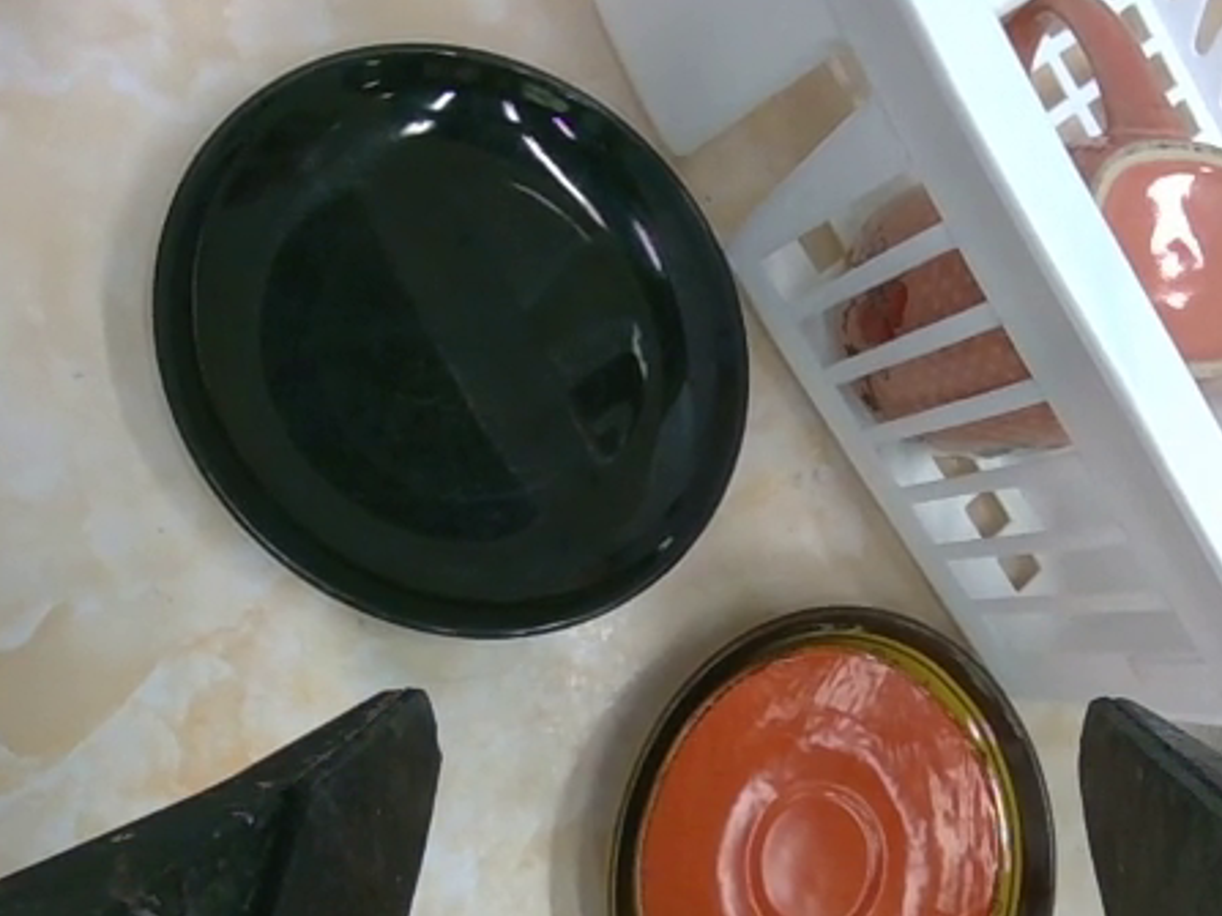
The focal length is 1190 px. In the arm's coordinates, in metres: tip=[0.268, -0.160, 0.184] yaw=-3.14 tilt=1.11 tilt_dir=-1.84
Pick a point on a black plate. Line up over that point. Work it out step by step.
Black plate: pixel (446, 332)
Where the gripper would land: (416, 754)
Offset right in the picture ≈ -0.003 m
Offset up in the picture ≈ 0.105 m
Picture right, in the arm's axes = (cos(yaw), sin(yaw)) = (cos(-3.14), sin(-3.14)) = (-1.000, -0.002)
Picture up, in the arm's axes = (-sin(yaw), cos(yaw)) = (0.002, -1.000)
Move = offset right * picture right + offset up * picture up = -0.003 * (-1.000, -0.002) + 0.105 * (0.002, -1.000) = (0.003, -0.105) m
Target = tip + move = (0.268, -0.160) + (0.003, -0.105) = (0.271, -0.265) m
Length of the move = sqrt(0.003^2 + (-0.105)^2) = 0.105 m
Lined up already (within 0.02 m)? 0.105 >= 0.02, so no
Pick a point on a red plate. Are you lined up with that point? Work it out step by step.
Red plate: pixel (829, 865)
Where the gripper would land: (416, 754)
Offset right in the picture ≈ 0.112 m
Offset up in the picture ≈ -0.029 m
Picture right, in the arm's axes = (cos(yaw), sin(yaw)) = (cos(-3.14), sin(-3.14)) = (-1.000, -0.002)
Picture up, in the arm's axes = (-sin(yaw), cos(yaw)) = (0.002, -1.000)
Move = offset right * picture right + offset up * picture up = 0.112 * (-1.000, -0.002) + (-0.029) * (0.002, -1.000) = (-0.112, 0.029) m
Target = tip + move = (0.268, -0.160) + (-0.112, 0.029) = (0.156, -0.131) m
Length of the move = sqrt((-0.112)^2 + 0.029^2) = 0.116 m
Lined up (within 0.02 m)? 0.116 >= 0.02, so no
